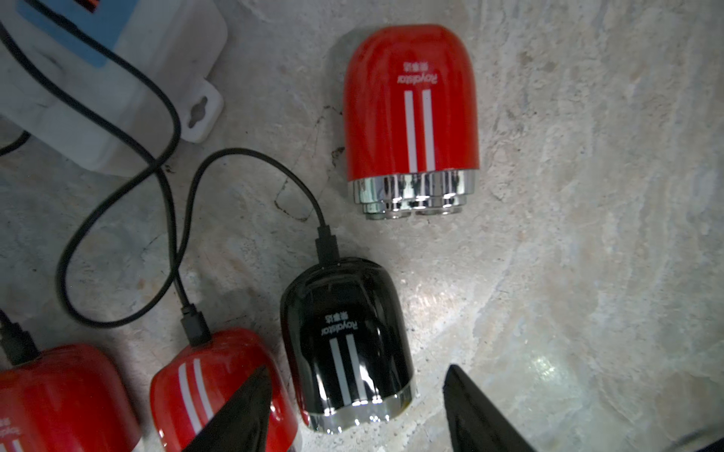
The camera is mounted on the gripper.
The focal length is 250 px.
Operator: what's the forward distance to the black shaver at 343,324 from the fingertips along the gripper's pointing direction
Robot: 1.3 centimetres.
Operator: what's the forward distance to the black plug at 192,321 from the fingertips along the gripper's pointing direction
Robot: 2.4 centimetres.
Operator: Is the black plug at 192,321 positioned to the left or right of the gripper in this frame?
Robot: Left.
